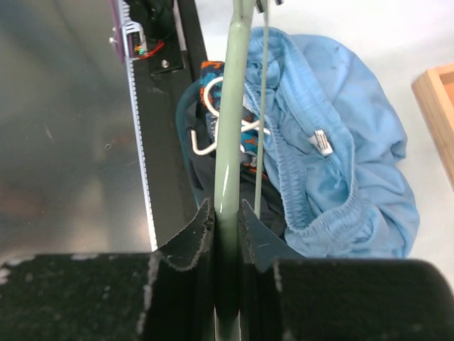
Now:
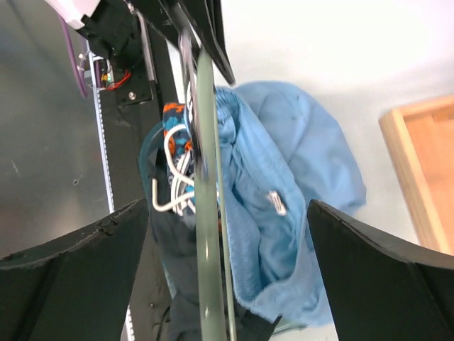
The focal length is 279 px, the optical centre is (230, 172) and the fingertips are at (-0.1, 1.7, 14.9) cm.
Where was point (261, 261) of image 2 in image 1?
[308, 199]
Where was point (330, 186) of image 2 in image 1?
[375, 128]
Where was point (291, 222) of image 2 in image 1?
[337, 164]
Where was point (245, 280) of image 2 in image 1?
[295, 210]
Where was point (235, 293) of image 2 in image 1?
[287, 221]
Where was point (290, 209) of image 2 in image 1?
[336, 149]
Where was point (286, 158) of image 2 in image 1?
[330, 100]
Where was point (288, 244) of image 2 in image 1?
[334, 184]
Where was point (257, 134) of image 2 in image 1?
[301, 73]
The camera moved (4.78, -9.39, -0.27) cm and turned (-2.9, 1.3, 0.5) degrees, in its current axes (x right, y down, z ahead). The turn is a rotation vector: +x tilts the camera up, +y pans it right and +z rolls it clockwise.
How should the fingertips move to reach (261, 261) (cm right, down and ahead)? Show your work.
Same point in image 1: (308, 199)
Lens distortion: small
With the camera's turn undone = (308, 199) rotated by (2.9, -1.3, -0.5) degrees = (301, 184)
Parallax in y = 184 - 261 = -77 px
Pixels from centre = 184 - 172 = 12 px
Depth = (focal length * move down - pixels from centre * move ahead) / parallax = (279 * (-9.39) - 12 * (-0.27)) / (-77) = (-2619.81 - (-3.24)) / (-77) = -2616.57 / (-77) = 34.0 cm
Right of the camera = (x - centre x) * depth / focal length = (261 - 230) * 34.0 / 279 = 3.8 cm
Down from the camera = (y - centre y) * depth / focal length = (261 - 172) * 34.0 / 279 = 10.8 cm
From the fingertips = (right, down, depth) - fingertips = (3.8, 10.8, 34.0) - (-0.1, 1.7, 14.9) = (3.9, 9.1, 19.1) cm
Between the fingers? no
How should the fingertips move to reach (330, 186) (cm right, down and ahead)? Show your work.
Same point in image 1: (375, 128)
Lens distortion: small
With the camera's turn undone = (375, 128) rotated by (2.9, -1.3, -0.5) degrees = (368, 113)
Parallax in y = 113 - 186 = -73 px
Pixels from centre = 113 - 172 = -59 px
Depth = (focal length * move down - pixels from centre * move ahead) / parallax = (279 * (-9.39) - (-59) * (-0.27)) / (-73) = (-2619.81 - 15.93) / (-73) = -2635.74 / (-73) = 36.1 cm
Right of the camera ≈ 13.2 cm
Down from the camera ≈ 1.9 cm
From the fingertips = (right, down, depth) - fingertips = (13.2, 1.9, 36.1) - (-0.1, 1.7, 14.9) = (13.3, 0.2, 21.2) cm
Between the fingers? no
